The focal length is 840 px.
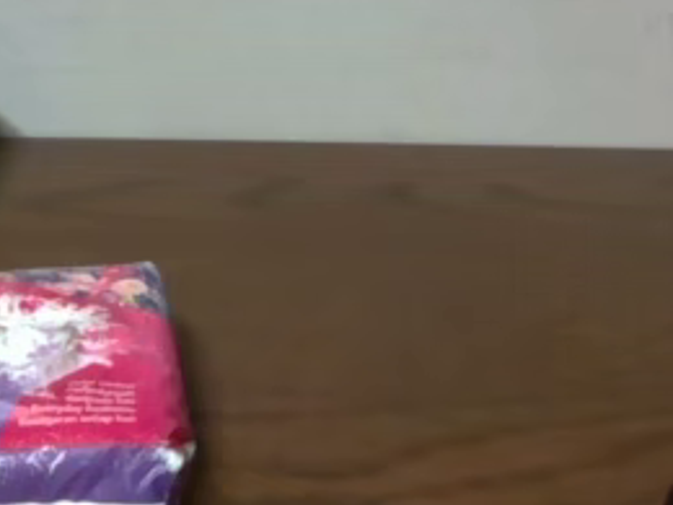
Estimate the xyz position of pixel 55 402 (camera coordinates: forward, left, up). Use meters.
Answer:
(0.263, 0.092, -0.049)

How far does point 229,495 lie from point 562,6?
0.41m

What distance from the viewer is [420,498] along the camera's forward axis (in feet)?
1.06

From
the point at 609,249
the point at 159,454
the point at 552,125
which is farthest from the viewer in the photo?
the point at 552,125

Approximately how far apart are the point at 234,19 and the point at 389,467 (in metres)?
0.35

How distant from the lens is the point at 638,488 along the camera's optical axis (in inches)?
13.30

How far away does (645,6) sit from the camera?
589mm

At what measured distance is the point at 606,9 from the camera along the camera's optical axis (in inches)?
23.11

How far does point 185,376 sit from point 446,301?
14.4cm

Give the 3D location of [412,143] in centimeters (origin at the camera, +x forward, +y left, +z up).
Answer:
(62.1, -5.2, 7.8)

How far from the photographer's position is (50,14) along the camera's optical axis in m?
0.55

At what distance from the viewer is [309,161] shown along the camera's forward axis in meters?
0.58

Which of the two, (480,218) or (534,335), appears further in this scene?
(480,218)

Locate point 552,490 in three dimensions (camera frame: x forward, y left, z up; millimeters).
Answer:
(332, -81, -91)

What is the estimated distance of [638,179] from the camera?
0.59 m

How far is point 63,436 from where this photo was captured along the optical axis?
25.4 cm

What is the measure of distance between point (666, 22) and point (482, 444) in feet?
1.22

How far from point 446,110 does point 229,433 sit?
342 mm

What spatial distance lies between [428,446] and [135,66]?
1.171 feet

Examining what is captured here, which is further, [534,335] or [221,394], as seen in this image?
[534,335]

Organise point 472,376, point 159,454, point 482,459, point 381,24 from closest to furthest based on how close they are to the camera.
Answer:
point 159,454, point 482,459, point 472,376, point 381,24

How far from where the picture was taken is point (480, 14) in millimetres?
581

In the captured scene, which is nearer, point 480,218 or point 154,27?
point 480,218
